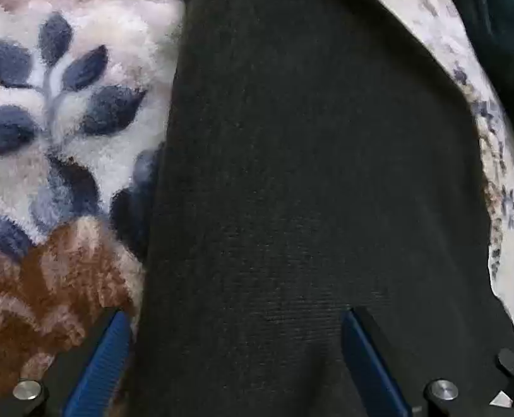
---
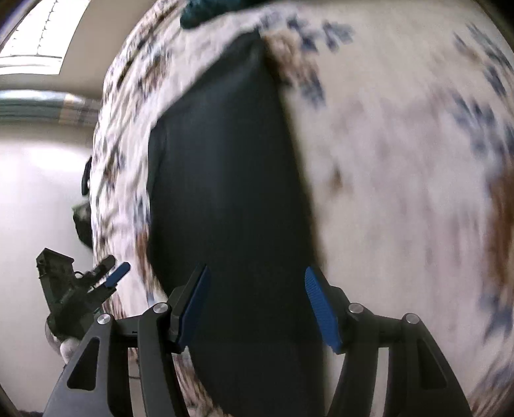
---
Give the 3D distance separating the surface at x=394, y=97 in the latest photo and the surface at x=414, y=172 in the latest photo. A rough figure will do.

80 mm.

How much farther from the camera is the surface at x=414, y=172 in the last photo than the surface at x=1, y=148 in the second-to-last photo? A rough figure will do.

39 mm.

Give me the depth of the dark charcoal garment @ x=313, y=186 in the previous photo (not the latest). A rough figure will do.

160 mm.

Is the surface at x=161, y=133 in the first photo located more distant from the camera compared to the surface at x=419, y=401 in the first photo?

Yes.

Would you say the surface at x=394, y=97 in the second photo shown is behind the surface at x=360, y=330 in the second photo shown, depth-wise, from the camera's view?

Yes.

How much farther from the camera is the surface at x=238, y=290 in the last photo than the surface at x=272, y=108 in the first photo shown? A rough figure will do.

76 mm.

